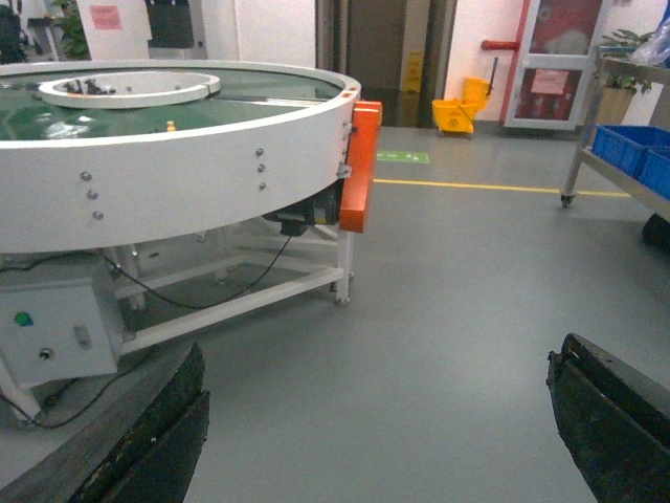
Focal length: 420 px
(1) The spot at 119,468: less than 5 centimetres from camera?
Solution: No.
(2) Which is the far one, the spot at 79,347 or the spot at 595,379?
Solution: The spot at 79,347.
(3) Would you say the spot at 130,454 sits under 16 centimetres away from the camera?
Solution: Yes.
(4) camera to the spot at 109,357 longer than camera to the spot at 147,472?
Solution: Yes.
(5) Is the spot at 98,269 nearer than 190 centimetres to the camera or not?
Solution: Yes.
